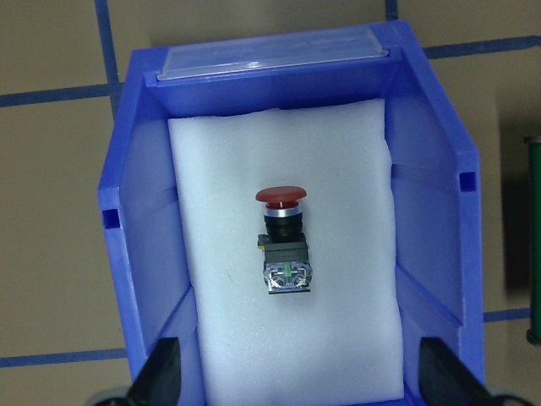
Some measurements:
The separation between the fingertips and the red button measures 14 centimetres.
